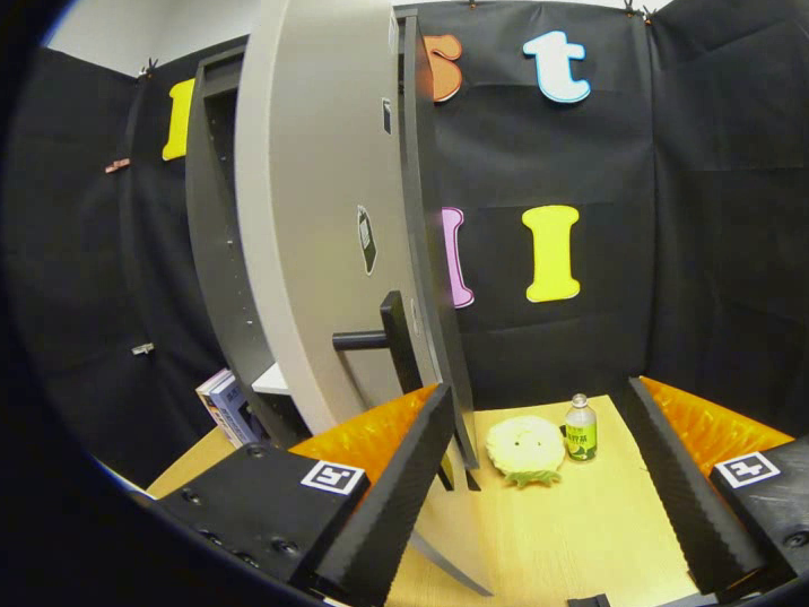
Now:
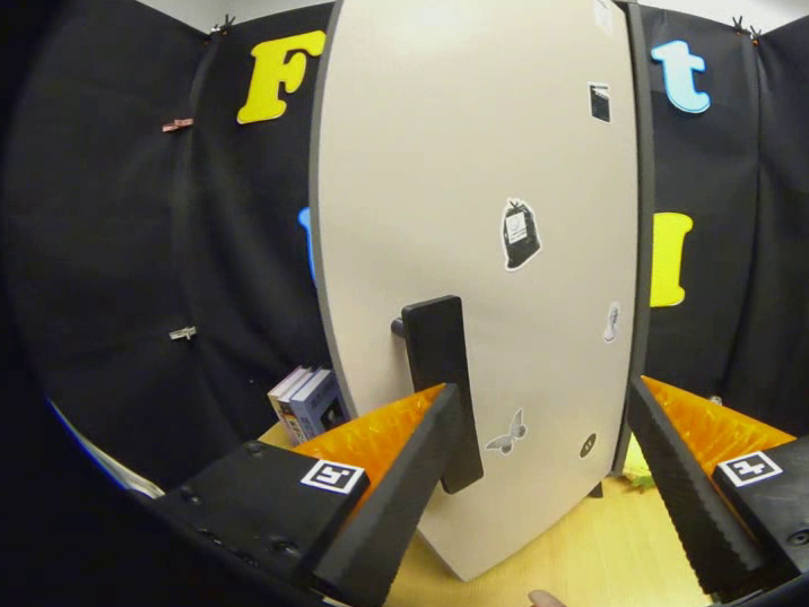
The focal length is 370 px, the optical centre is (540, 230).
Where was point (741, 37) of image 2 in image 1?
[632, 19]
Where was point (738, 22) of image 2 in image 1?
[628, 3]
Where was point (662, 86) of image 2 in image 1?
[535, 80]
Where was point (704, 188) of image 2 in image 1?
[591, 177]
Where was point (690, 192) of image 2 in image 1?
[575, 183]
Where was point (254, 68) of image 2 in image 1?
[172, 108]
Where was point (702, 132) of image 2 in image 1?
[588, 121]
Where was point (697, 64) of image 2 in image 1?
[576, 53]
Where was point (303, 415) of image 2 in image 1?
[222, 406]
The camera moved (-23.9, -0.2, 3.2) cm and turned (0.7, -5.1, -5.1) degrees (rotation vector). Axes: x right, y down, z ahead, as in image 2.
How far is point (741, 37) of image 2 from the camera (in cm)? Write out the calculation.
Match in image 1: (632, 19)
Lens distortion: too large to triangulate
Depth ≈ 103.6 cm
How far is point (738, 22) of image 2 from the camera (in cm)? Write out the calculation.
Match in image 1: (628, 3)
Lens distortion: too large to triangulate
Depth ≈ 103.3 cm
